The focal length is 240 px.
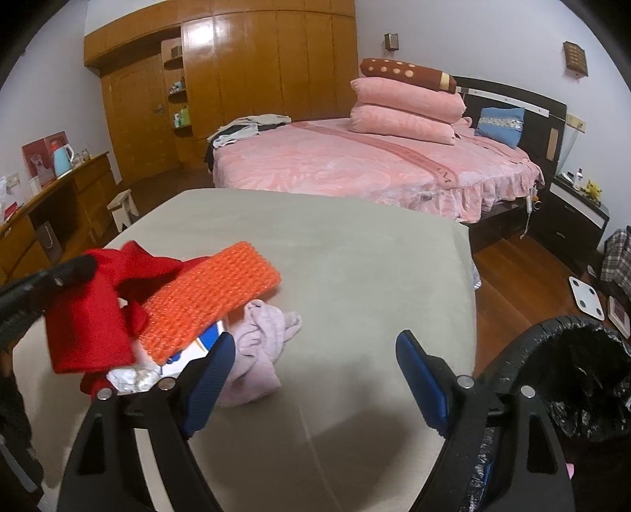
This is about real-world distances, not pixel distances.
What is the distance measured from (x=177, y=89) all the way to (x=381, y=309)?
3.394 meters

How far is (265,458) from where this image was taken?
116mm

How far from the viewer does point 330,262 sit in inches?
10.34

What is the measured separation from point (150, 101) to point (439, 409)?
3.889 m

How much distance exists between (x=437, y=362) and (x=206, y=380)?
0.291 ft

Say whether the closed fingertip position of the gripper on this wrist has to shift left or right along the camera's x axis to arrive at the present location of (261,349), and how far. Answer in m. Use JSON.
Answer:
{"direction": "left", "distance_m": 0.038}

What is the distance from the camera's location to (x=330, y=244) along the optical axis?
0.289 metres

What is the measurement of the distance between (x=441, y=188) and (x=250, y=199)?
2.083ft

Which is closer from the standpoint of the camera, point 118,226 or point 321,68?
point 118,226

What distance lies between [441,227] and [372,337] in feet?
0.722

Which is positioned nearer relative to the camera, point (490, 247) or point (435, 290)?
point (435, 290)

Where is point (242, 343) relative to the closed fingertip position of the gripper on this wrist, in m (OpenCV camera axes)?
(-0.053, 0.016, 0.031)

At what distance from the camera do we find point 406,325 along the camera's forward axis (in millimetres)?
193

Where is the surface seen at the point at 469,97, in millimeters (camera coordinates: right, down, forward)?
(1347, -1495, 1390)

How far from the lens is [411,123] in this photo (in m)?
1.031

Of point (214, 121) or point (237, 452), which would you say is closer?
point (237, 452)

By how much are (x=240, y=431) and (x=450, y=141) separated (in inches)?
56.12

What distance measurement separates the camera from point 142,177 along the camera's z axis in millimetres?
2720

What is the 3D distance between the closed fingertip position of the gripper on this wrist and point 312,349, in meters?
0.059

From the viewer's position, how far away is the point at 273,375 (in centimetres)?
14.9

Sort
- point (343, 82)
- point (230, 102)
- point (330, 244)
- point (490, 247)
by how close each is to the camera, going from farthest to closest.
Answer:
point (343, 82), point (230, 102), point (490, 247), point (330, 244)

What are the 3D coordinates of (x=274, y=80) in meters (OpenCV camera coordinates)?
(-0.523, -2.383, 2.343)

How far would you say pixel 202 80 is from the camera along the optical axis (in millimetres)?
1976

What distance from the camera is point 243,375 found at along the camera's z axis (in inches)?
5.59

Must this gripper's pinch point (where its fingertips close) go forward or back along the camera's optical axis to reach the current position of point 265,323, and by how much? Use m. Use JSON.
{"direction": "forward", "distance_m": 0.036}

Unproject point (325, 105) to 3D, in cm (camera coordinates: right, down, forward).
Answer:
(13.7, -227.5, 281.8)

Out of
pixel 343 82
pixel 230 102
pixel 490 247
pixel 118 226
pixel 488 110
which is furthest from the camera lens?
pixel 343 82
